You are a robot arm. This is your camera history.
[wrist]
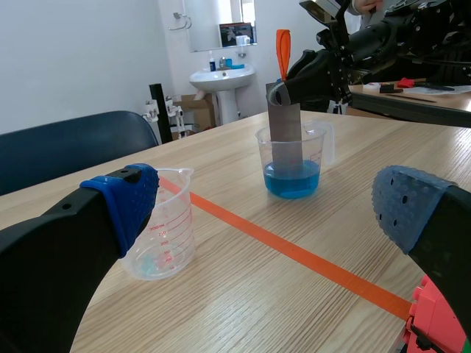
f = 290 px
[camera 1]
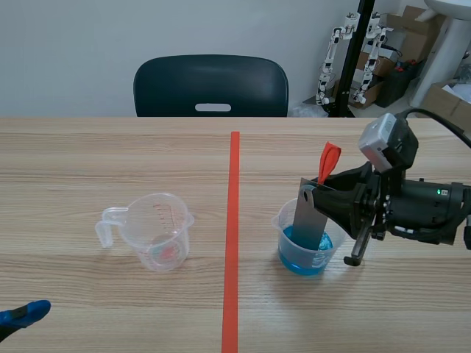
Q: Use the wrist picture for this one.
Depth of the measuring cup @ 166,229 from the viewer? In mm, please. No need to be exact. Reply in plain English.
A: I'd say 255mm.
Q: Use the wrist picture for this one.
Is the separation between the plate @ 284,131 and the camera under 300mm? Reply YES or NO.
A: NO
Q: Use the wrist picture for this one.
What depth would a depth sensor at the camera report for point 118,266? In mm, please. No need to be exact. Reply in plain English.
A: Looks like 308mm.
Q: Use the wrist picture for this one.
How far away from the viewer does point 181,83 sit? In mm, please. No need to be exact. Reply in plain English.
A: Somewhere near 2574mm.
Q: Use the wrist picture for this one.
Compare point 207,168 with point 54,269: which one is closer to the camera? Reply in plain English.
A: Going with point 54,269.
